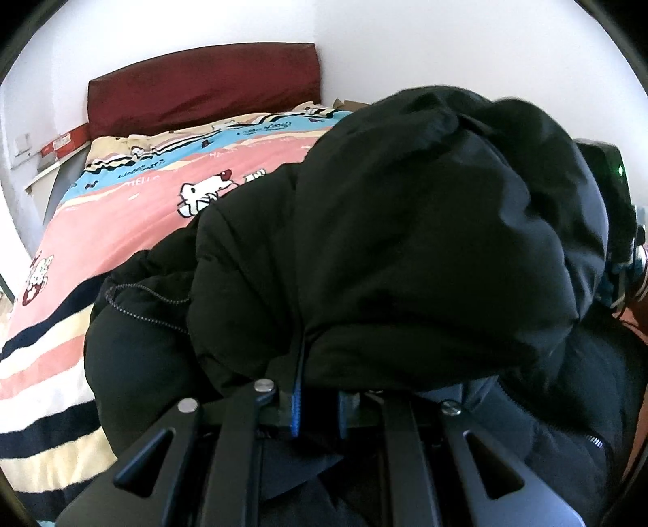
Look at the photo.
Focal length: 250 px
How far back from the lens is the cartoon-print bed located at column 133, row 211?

about 392 millimeters

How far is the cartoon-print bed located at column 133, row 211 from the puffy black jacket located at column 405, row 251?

about 530 millimeters

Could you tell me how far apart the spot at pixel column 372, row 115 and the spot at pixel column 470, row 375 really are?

about 108 millimeters

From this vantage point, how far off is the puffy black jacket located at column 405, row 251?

about 75 millimeters

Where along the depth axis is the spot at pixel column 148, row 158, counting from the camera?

about 735 millimeters

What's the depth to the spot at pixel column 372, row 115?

about 91 millimeters

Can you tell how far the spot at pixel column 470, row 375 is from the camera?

about 63 millimeters

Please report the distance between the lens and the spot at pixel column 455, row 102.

about 74 millimeters

